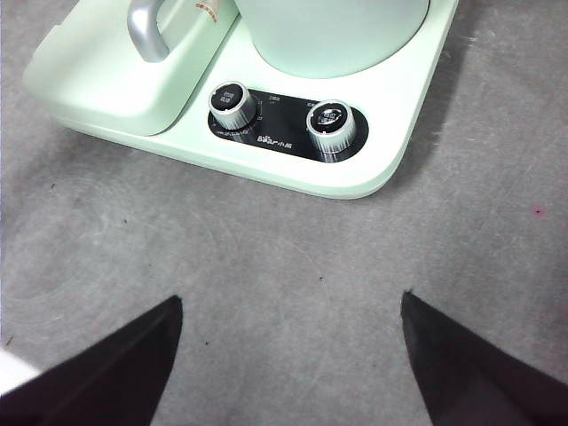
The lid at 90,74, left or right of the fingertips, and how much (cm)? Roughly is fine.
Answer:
17 cm to the left.
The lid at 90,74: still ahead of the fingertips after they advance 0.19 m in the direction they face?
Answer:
Yes.
